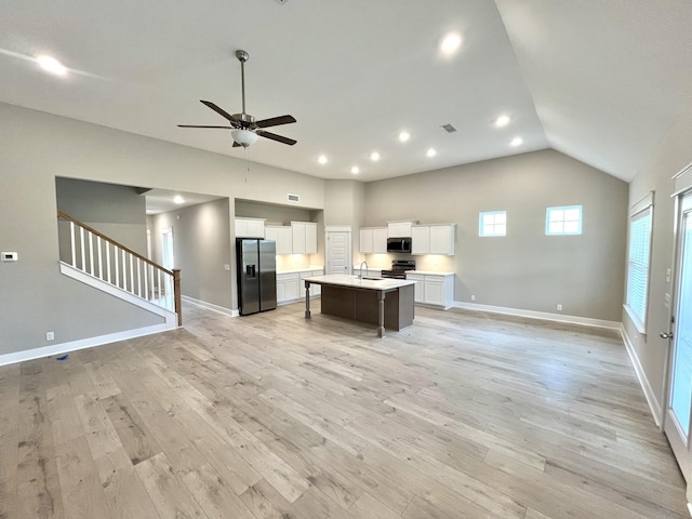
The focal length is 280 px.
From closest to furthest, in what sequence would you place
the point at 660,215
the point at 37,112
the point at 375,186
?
the point at 660,215
the point at 37,112
the point at 375,186

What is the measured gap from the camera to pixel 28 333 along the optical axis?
13.0ft

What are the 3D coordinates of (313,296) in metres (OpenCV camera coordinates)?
(-0.96, 1.08, 8.16)

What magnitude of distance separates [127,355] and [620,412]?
5.94 meters

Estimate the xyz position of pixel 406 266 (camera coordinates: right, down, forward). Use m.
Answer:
(1.63, 0.19, 7.64)

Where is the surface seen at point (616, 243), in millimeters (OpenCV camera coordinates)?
(4956, -287, 5141)

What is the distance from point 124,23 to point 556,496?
15.8 ft

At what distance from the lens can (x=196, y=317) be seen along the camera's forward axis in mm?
6199

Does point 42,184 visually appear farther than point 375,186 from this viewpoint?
No

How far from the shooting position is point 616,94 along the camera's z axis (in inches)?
102

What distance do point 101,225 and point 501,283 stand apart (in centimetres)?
870

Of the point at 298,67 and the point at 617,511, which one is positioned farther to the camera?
the point at 298,67

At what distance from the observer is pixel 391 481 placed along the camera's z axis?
1.88 metres

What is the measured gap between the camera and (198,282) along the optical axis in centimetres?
746

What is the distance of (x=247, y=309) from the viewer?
633 centimetres

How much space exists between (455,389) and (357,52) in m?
3.67

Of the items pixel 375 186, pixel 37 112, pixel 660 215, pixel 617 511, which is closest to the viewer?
pixel 617 511

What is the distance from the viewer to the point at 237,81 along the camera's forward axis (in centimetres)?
332

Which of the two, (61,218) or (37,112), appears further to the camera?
(61,218)

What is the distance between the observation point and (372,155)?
19.9ft

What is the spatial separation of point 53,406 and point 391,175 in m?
7.64

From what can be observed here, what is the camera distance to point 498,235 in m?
6.42

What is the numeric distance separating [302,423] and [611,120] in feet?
14.8
